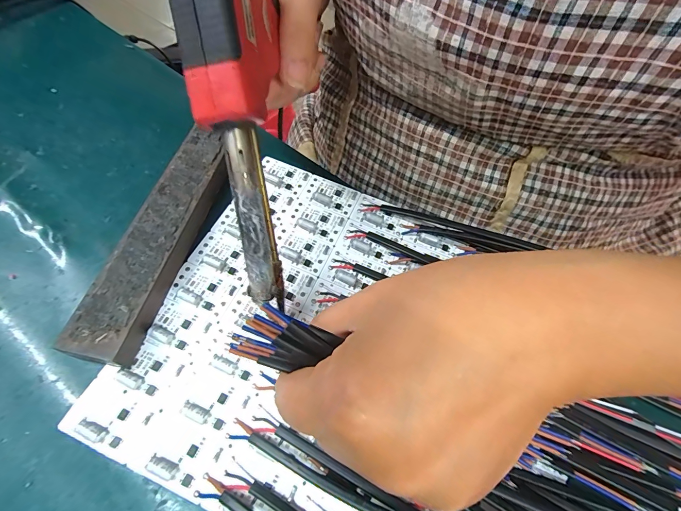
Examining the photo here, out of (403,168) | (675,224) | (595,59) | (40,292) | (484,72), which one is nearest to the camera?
(595,59)

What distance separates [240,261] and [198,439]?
100 mm

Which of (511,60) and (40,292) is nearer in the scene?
(511,60)

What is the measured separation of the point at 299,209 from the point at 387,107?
0.314 ft

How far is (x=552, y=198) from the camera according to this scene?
0.750 feet

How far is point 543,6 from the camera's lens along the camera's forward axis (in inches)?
4.97

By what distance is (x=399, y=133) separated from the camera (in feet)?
0.793

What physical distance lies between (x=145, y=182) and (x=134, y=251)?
0.247ft

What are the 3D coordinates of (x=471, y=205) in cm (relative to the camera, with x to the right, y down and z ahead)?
(9.5, -3.7, 24.6)

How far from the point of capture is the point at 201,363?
0.184 meters

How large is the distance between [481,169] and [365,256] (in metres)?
0.097

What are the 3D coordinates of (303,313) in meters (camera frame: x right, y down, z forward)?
(-0.022, 0.035, 0.203)

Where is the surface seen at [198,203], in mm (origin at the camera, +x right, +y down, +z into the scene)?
(-91, -33, 216)

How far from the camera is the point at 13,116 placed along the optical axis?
26.3 centimetres

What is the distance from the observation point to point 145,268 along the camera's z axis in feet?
0.621

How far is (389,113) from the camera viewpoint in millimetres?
241

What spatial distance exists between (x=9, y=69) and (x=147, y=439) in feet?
1.111

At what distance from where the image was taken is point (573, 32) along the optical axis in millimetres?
128

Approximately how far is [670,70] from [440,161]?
12.0 cm

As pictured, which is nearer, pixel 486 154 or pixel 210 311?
pixel 210 311

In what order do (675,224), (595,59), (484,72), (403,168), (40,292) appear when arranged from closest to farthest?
(595,59) < (484,72) < (40,292) < (403,168) < (675,224)

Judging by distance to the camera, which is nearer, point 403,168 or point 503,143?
point 503,143

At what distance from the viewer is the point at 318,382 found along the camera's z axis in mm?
112
